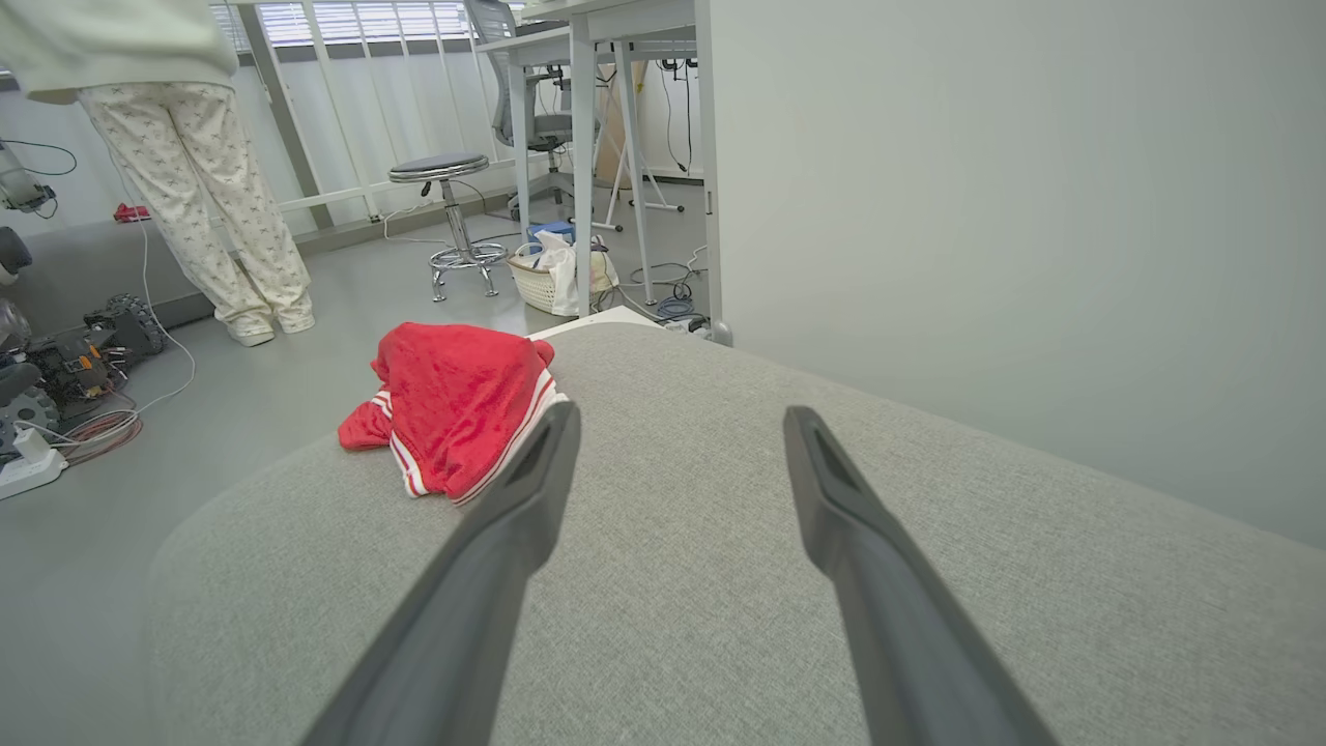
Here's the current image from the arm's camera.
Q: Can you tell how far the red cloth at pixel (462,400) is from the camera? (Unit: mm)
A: I'd estimate 375 millimetres.
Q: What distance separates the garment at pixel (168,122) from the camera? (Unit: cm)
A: The garment at pixel (168,122) sits about 128.4 centimetres away.
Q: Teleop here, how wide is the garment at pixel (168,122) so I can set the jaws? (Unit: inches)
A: That'd be about 11.8 inches.
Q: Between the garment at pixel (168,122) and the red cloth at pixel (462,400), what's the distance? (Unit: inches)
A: Looks like 63.8 inches.
